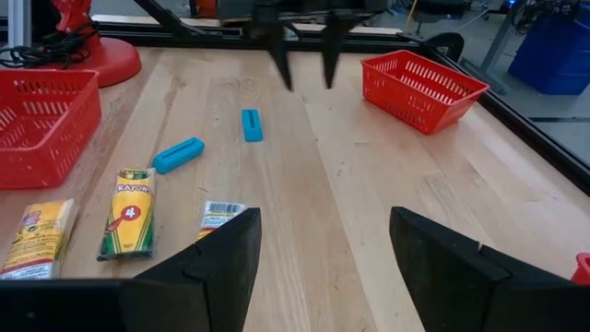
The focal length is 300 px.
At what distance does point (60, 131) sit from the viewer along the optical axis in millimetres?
273

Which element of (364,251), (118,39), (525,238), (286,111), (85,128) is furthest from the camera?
(118,39)

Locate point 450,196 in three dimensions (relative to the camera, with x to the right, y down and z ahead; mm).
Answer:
(167, 31, 323)

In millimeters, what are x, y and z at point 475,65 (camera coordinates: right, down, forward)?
(1691, -973, 2810)

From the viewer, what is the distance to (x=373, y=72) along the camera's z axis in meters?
0.437

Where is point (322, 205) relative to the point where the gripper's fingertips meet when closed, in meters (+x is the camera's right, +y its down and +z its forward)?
(0.015, 0.018, 0.189)

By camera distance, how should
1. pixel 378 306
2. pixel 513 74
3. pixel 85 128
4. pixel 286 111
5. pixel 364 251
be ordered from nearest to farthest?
1. pixel 378 306
2. pixel 364 251
3. pixel 85 128
4. pixel 286 111
5. pixel 513 74

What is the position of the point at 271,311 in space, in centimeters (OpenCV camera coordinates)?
(-1.8, 10.4, 21.7)

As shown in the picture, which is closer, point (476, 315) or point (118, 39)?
point (476, 315)

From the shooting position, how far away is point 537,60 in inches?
103.80

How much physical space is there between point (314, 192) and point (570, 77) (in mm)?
3319

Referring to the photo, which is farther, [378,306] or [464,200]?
[464,200]

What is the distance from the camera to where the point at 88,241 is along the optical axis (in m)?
0.246

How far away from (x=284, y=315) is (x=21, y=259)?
18.9cm

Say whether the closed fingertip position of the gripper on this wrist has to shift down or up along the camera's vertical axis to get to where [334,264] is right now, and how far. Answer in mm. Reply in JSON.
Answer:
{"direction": "down", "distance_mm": 62}

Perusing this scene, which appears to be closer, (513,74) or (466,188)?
(466,188)

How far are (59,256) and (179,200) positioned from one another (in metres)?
0.099

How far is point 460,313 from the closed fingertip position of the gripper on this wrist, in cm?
5.1

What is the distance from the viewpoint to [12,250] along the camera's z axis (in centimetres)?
21.3

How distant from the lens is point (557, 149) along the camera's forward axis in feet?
1.244

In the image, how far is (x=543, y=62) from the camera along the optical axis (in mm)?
2584

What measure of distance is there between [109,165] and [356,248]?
26.7cm

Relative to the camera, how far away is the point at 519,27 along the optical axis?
2.678 metres

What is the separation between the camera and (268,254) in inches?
9.91

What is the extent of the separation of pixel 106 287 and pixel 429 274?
2.98 inches

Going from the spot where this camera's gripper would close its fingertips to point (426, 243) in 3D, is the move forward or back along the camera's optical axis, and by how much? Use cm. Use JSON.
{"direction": "back", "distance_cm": 2.7}

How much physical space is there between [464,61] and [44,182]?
3334mm
